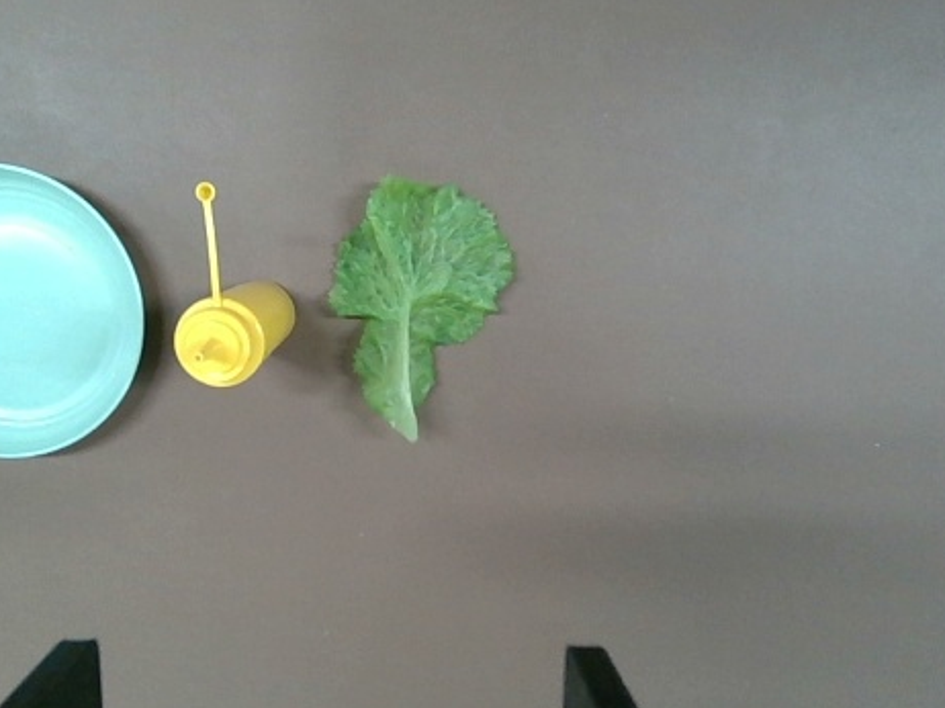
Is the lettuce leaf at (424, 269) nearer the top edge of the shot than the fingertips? Yes.
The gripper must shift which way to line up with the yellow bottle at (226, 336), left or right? Left, judging by the image.
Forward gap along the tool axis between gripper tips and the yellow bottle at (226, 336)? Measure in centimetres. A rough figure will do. 25 centimetres along the approach axis.
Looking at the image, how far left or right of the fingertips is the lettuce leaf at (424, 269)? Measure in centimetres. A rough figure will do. About 4 centimetres right.
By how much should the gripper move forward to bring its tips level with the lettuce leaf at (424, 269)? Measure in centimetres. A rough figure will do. 38 centimetres more.
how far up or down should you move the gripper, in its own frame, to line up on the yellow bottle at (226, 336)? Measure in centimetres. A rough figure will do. Shift 5 centimetres up.
